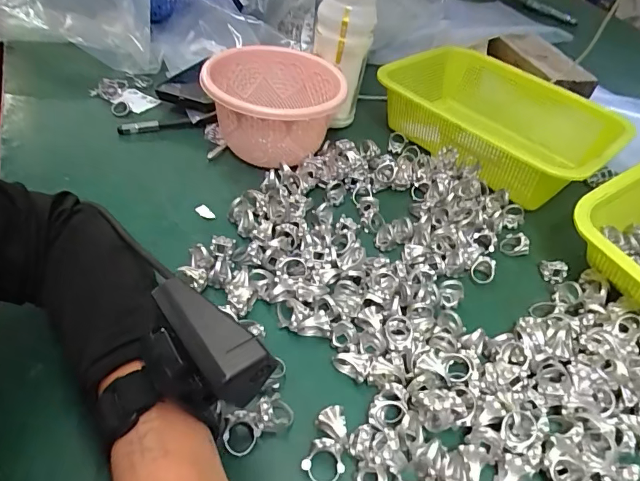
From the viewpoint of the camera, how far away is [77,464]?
26.0 cm

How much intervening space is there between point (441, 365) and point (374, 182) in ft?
0.736

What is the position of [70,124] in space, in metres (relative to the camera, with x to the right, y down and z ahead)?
(-0.287, -0.133, 0.516)

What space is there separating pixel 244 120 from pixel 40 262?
0.754 feet

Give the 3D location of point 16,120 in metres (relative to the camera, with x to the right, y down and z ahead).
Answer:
(-0.341, -0.135, 0.504)

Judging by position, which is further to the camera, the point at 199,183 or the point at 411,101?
the point at 411,101

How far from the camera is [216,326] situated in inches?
8.42

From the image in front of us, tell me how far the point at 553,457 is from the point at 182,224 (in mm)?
342

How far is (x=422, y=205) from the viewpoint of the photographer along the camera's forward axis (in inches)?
18.04

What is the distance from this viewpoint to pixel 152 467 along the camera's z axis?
0.192m

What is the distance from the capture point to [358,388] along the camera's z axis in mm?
321

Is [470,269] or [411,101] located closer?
[470,269]

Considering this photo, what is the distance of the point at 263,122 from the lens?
1.384 ft

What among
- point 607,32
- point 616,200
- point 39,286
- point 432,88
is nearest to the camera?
point 39,286

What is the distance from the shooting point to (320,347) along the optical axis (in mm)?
343

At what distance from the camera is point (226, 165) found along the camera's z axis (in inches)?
19.37

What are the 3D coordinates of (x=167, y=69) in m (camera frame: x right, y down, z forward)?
(-0.204, -0.230, 0.601)

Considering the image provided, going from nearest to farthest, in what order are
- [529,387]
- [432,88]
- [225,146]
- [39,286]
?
[39,286], [529,387], [225,146], [432,88]

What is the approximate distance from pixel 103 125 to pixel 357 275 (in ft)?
1.165

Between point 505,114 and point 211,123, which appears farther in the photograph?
point 505,114

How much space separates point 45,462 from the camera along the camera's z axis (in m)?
0.259

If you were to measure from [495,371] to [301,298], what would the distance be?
0.153m

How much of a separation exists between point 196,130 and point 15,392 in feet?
1.082
